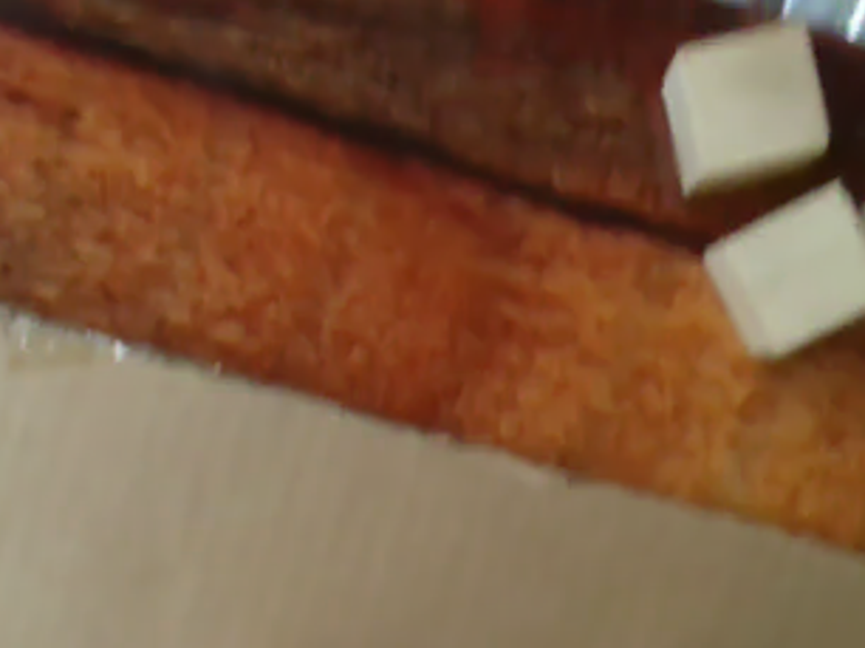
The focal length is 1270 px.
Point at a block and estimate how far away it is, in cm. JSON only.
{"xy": [792, 267], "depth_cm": 30.5}
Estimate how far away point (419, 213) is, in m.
0.336
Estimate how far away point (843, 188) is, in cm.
33.0
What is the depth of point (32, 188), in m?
0.341
